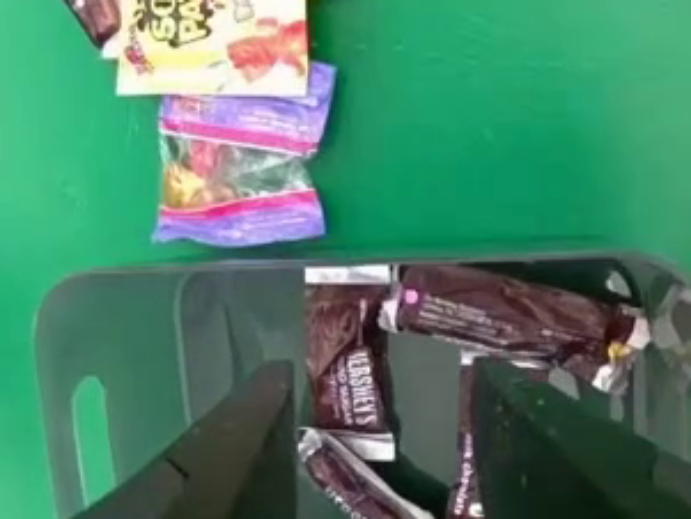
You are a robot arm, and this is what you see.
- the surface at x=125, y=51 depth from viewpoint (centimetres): 28.3
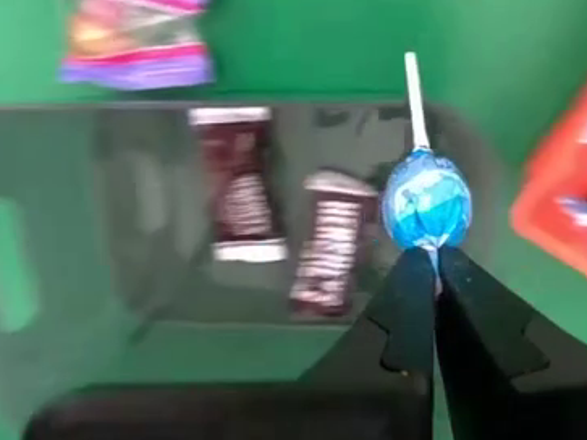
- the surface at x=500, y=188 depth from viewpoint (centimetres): 24.1
